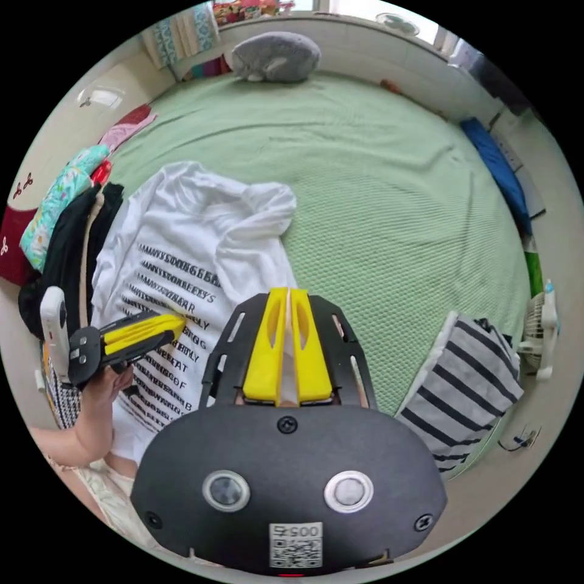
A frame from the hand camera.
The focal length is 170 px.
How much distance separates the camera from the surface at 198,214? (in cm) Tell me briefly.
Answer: The range from the camera to the surface at 198,214 is 22.0 cm.
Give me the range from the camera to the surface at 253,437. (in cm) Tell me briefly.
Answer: From the viewpoint of this photo, the surface at 253,437 is 4.1 cm away.
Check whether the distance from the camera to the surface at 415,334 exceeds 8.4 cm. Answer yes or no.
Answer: yes
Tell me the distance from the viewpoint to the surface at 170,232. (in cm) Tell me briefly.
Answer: In camera coordinates, the surface at 170,232 has a depth of 21.7 cm.
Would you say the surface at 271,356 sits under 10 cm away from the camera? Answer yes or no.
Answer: yes
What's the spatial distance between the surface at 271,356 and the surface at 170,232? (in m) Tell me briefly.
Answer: The estimated distance from the surface at 170,232 to the surface at 271,356 is 0.271 m.
